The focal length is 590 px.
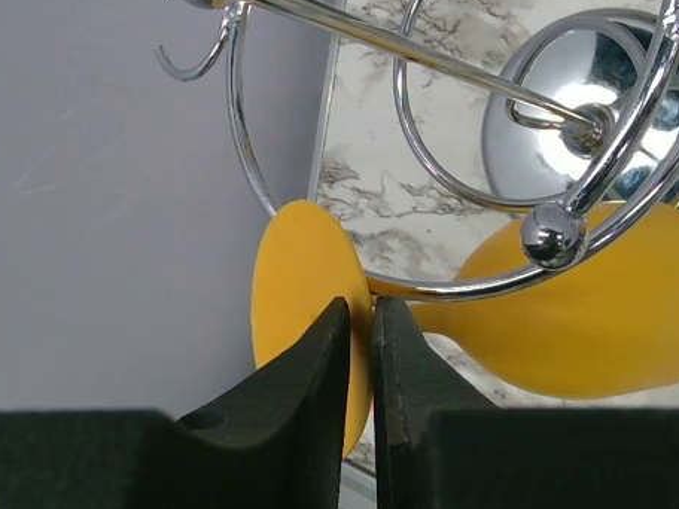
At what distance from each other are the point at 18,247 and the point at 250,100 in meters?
0.200

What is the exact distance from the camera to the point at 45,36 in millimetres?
353

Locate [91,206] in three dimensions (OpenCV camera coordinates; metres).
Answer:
(-0.162, -0.032, 0.397)

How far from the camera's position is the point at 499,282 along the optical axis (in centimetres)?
15.2

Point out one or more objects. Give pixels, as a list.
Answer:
- chrome wine glass rack (597,125)
- yellow wine glass (612,319)

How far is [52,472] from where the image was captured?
3.3 centimetres

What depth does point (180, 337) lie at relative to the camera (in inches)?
18.95

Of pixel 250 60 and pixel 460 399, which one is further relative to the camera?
pixel 250 60

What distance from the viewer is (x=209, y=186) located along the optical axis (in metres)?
0.464

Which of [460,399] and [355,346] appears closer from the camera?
[460,399]

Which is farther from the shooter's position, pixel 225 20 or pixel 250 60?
pixel 250 60

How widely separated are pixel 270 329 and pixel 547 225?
0.102 meters

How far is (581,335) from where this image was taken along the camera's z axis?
6.91 inches

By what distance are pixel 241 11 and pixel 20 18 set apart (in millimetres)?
212

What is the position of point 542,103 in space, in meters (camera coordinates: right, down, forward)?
(0.082, -0.061, 0.227)

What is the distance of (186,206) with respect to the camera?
45.3 cm

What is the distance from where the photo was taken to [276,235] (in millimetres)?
181

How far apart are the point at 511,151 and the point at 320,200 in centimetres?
18.3
